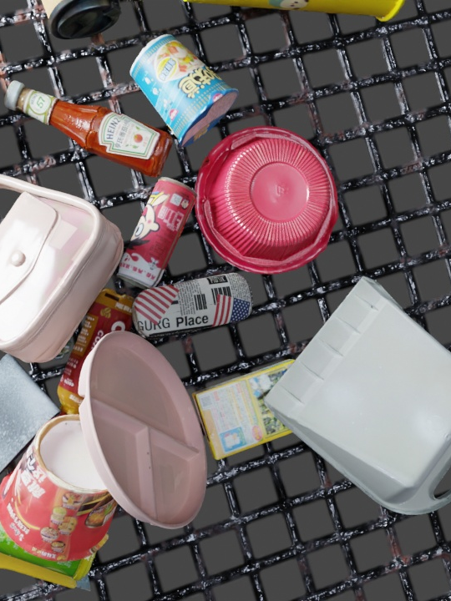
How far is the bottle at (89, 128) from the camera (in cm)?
93.1
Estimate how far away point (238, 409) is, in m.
0.95
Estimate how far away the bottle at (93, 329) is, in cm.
92.1
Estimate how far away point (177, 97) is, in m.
0.89
